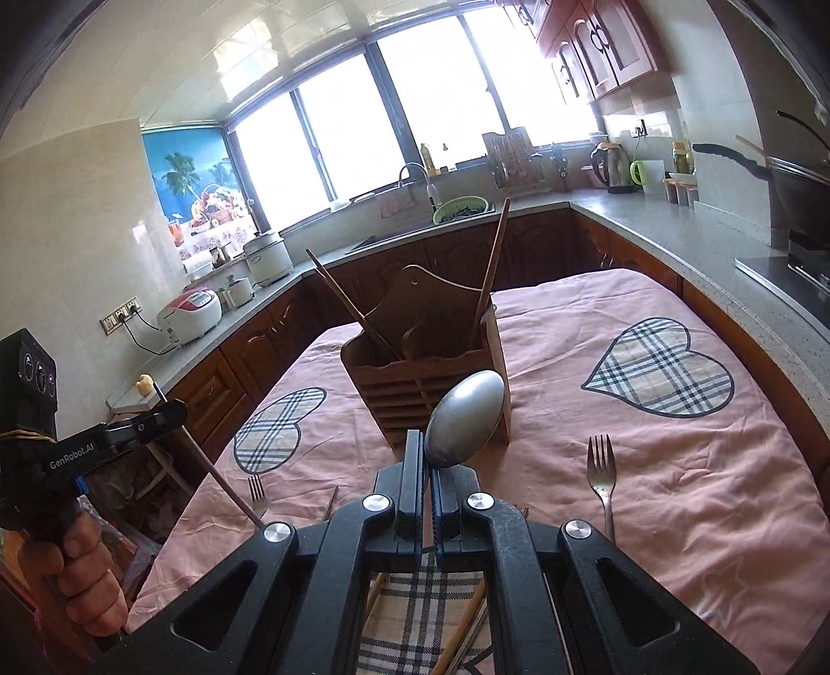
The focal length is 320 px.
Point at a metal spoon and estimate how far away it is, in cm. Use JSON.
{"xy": [465, 418], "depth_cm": 9.6}
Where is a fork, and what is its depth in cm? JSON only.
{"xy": [600, 460], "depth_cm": 25.1}
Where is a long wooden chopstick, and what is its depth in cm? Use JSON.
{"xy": [502, 221], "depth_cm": 26.4}
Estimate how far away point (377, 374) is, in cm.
31.0
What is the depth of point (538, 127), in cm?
158.1
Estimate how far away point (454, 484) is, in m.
0.09
